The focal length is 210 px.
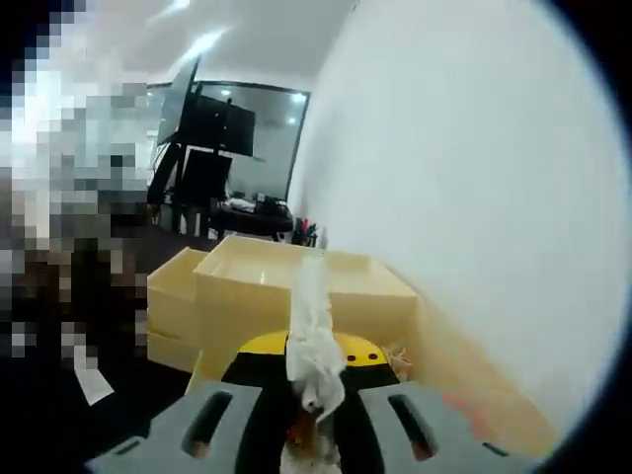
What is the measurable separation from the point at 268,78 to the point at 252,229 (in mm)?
2055

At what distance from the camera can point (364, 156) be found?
1.483 ft

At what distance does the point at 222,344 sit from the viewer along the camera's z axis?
0.570 feet

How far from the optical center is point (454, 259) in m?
0.171

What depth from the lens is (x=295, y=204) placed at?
1643mm

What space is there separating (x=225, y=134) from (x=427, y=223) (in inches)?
49.42

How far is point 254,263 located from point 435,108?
302 mm

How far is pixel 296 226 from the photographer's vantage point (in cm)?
67.8

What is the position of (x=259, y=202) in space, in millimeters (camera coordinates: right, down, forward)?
(-385, -243, 1452)

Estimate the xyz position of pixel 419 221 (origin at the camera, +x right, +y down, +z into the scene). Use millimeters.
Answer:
(132, -19, 238)

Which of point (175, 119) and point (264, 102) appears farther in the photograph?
point (264, 102)

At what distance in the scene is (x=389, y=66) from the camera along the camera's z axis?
0.341 meters

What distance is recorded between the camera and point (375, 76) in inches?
16.37

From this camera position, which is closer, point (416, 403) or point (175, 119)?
point (416, 403)

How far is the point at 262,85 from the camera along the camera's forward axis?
85.43 inches

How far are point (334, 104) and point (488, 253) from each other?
1.011m

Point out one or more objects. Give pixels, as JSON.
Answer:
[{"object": "crinkled pouch", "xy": [314, 336]}]
